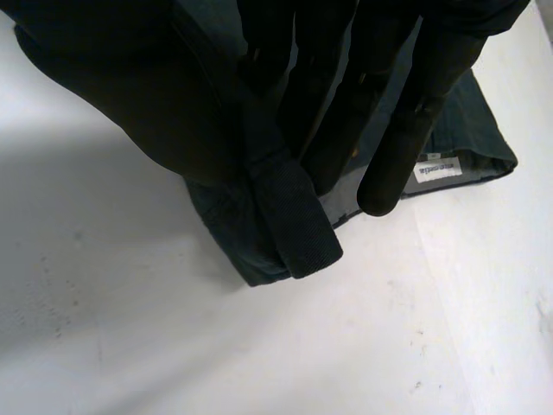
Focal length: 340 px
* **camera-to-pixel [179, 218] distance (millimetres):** 170
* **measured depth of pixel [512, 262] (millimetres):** 337
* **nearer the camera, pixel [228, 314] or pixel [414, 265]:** pixel [228, 314]
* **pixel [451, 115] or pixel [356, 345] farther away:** pixel [451, 115]
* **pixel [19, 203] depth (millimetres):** 137
